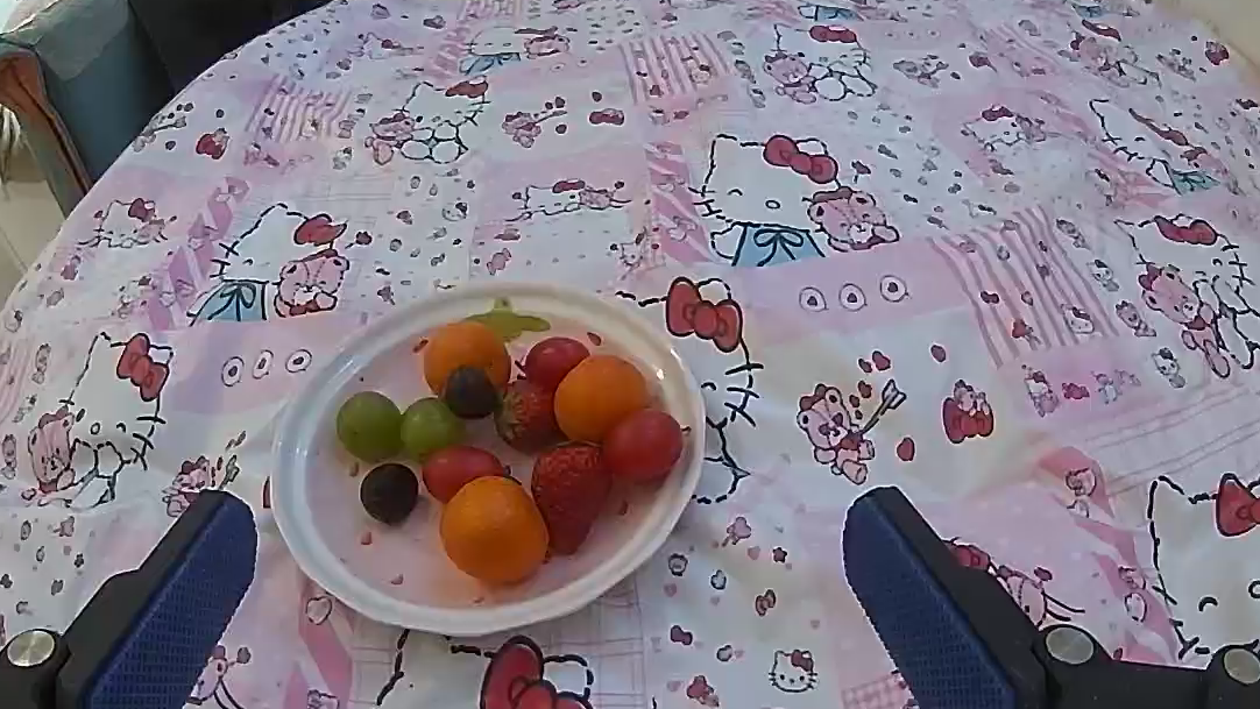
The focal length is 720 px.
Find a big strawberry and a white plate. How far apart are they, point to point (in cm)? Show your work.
Big strawberry: at (567, 475), depth ≈ 28.8 cm
White plate: at (393, 575), depth ≈ 28.3 cm
Difference in the image plane ≈ 8.6 cm
Depth difference = 28.8 − 28.3 = 0.5 cm
Total distance = √(difference in the image plane² + depth difference²) = √(8.6² + 0.5²) = 8.6 cm
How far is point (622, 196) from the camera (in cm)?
45.6
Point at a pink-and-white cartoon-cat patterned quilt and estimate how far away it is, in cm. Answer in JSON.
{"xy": [962, 228], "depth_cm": 35.7}
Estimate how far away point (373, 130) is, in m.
0.566
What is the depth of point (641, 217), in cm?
43.1
